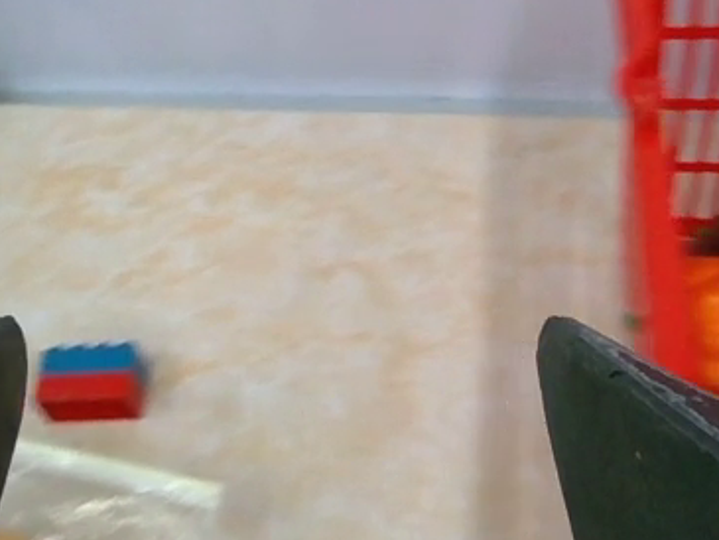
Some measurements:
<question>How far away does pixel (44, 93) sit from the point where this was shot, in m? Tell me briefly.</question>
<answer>Measured from the camera, pixel (44, 93) is 0.76m away.</answer>
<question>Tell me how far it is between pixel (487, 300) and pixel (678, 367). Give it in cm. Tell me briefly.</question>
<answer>The vector from pixel (487, 300) to pixel (678, 367) has a length of 30cm.</answer>
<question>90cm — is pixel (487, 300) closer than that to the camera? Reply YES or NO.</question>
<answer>YES.</answer>
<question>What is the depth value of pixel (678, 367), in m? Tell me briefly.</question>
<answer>Pixel (678, 367) has a depth from the camera of 0.28m.</answer>
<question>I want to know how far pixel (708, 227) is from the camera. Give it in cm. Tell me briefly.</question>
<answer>From the lens, pixel (708, 227) is about 51cm away.</answer>
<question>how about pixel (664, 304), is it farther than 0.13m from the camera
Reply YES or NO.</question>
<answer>YES.</answer>
